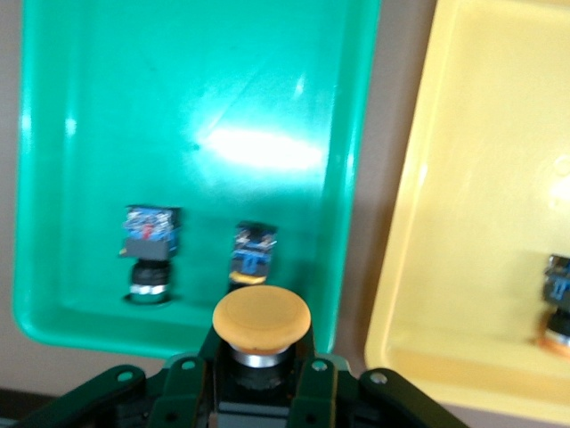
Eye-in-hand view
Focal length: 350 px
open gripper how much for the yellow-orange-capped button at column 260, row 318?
roughly 3.8 centimeters
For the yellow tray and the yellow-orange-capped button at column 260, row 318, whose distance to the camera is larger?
the yellow tray
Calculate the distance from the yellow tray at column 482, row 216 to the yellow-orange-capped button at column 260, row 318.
roughly 22.4 centimeters
